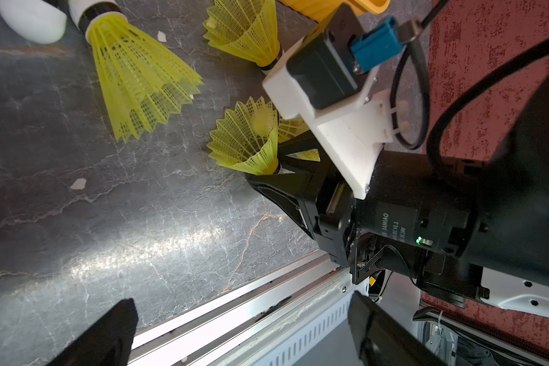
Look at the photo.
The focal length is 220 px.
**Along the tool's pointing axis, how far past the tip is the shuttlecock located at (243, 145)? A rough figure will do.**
138 millimetres.

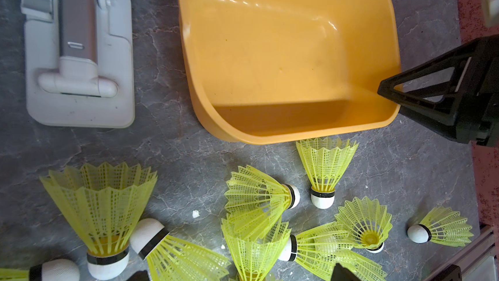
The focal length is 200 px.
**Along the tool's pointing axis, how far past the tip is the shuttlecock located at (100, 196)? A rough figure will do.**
33 millimetres.

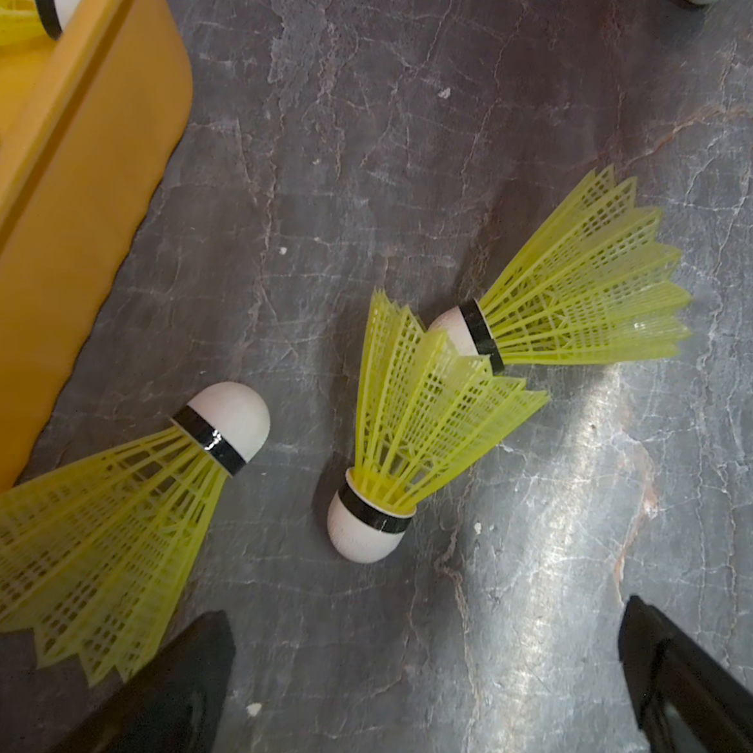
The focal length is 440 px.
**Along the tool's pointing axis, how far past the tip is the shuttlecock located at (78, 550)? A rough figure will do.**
16 millimetres.

